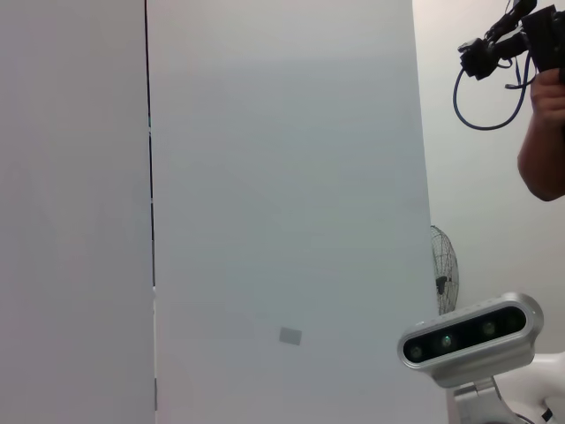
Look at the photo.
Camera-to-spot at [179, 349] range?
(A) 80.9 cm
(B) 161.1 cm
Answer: (A) 80.9 cm
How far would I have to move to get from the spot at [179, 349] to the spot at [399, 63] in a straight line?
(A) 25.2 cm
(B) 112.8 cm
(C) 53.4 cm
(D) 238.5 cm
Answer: (C) 53.4 cm
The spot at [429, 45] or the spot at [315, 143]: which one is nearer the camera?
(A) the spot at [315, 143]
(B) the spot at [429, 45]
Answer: (A) the spot at [315, 143]
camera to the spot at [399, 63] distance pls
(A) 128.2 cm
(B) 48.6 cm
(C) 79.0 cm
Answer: (C) 79.0 cm
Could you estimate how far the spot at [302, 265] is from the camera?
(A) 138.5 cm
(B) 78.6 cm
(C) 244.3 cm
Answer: (B) 78.6 cm
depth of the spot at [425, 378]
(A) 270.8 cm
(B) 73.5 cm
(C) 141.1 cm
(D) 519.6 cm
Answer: (B) 73.5 cm
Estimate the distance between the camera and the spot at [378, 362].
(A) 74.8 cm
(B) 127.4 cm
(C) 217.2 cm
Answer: (A) 74.8 cm
